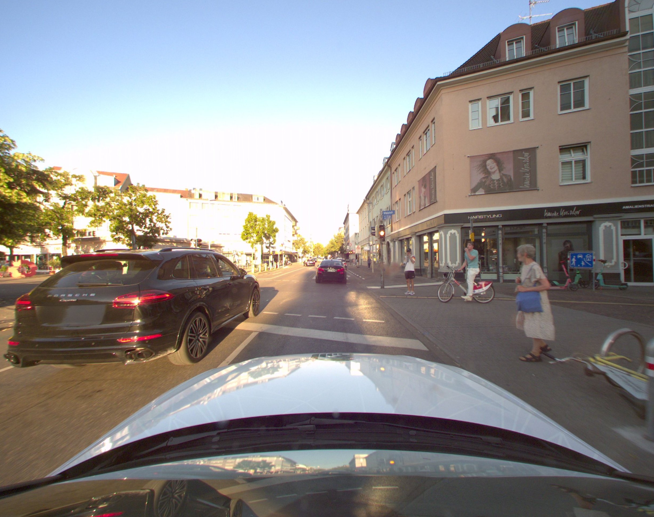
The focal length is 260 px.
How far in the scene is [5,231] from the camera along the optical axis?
9937 millimetres

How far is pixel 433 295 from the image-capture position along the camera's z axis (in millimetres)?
9903

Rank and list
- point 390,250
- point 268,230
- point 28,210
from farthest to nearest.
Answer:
point 268,230 → point 390,250 → point 28,210

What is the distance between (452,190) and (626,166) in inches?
282

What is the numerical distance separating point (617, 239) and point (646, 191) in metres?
2.29

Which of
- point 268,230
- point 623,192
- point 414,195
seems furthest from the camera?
point 268,230

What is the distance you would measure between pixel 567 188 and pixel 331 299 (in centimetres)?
1282

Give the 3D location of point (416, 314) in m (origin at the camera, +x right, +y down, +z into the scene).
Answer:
(2.33, 1.42, 6.74)

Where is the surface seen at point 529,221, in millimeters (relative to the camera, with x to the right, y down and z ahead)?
(10163, -1824, 12931)

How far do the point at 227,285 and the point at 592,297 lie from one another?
11.3 meters

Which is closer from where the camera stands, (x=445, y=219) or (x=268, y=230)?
(x=445, y=219)

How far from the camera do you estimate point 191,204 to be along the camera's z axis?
6817 centimetres

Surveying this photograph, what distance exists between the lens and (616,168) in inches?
462

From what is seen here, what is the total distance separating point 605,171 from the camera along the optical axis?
38.9 ft

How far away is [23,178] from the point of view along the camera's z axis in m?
9.68

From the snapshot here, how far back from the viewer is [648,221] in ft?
45.0

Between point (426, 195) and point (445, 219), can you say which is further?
point (426, 195)

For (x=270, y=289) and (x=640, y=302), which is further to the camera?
(x=270, y=289)

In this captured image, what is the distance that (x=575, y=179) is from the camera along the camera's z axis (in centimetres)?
1253

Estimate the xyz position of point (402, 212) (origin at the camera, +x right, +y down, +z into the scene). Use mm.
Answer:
(6625, -4014, 22678)

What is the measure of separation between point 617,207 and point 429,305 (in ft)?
37.3

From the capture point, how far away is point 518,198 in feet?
43.0

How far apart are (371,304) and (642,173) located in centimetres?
1421
